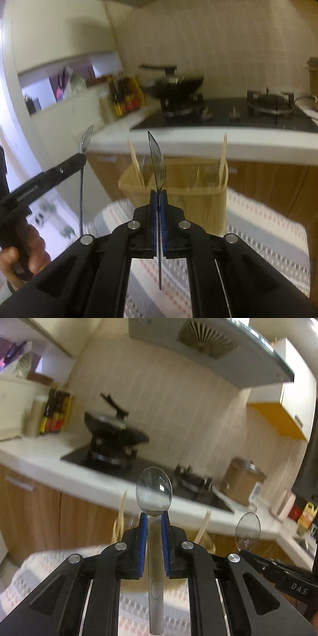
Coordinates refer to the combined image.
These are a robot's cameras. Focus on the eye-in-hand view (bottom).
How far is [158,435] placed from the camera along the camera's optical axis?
0.936 m

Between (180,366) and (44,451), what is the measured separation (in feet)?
3.021

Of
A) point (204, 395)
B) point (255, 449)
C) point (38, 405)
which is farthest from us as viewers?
point (255, 449)

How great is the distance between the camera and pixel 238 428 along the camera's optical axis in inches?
38.77

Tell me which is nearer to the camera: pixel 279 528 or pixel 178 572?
pixel 178 572

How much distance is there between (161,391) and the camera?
0.838 metres

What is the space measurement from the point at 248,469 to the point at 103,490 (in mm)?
756

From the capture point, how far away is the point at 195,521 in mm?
455

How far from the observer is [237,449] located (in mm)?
1041

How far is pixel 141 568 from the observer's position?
6.8cm

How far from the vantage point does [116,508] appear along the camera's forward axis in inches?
15.86

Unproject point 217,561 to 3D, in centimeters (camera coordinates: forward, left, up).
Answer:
(6.9, -3.3, -4.7)

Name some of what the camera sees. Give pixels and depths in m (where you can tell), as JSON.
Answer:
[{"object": "dark wok", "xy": [116, 428], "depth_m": 0.498}, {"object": "clear plastic spoon", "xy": [154, 489]}]

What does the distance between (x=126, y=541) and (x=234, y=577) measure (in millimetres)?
65

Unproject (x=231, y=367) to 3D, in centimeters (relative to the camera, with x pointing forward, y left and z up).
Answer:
(68.0, -46.6, 69.5)

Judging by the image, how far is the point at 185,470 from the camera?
779 mm

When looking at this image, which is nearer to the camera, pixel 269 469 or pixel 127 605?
pixel 127 605

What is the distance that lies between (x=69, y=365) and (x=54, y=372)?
0.119m
